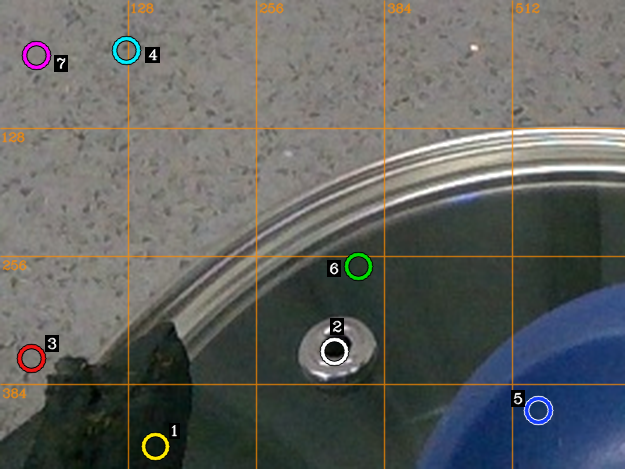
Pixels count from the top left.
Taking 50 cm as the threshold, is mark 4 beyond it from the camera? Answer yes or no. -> no
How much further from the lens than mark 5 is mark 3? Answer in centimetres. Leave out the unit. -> 16.1
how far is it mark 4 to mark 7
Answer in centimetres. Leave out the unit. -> 2.6
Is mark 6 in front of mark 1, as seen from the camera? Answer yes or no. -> no
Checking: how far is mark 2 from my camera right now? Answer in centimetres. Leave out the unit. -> 16.9
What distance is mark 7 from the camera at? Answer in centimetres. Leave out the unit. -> 30.3
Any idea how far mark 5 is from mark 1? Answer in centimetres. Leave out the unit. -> 3.7
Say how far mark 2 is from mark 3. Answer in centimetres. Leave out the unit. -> 10.2
